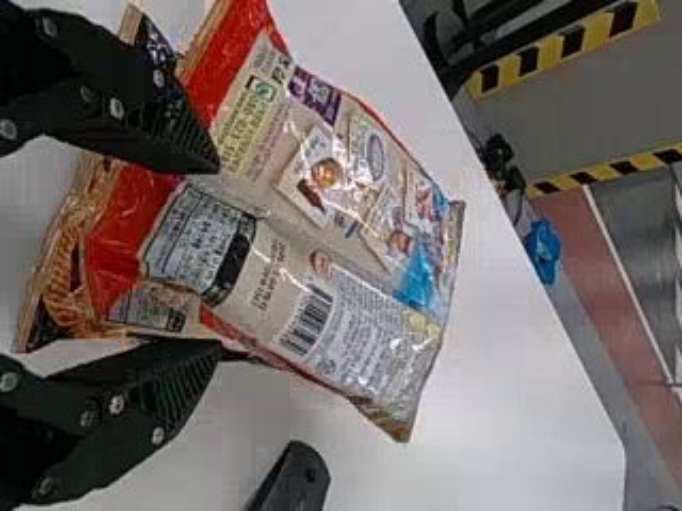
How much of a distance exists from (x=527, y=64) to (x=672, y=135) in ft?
2.219

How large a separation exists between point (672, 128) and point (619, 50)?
417 mm

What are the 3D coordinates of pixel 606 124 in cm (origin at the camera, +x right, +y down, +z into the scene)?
(116.5, -57.7, 194.1)

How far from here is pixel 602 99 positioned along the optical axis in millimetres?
1878

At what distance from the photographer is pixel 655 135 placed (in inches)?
73.64

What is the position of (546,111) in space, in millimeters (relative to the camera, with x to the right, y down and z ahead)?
(933, -653, 2027)

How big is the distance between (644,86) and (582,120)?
0.269m

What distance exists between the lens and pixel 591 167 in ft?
6.911

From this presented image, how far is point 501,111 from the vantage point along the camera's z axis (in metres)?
2.121

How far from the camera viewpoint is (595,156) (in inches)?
81.03

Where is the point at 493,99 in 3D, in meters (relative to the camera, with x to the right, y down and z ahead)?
(0.710, -0.730, 2.101)

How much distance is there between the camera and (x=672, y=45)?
5.347ft

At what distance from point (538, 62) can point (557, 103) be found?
20.1 centimetres

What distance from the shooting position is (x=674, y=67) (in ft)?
5.489

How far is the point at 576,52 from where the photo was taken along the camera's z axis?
5.914 ft

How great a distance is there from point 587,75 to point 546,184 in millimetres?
584

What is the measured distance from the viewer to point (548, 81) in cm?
193.2
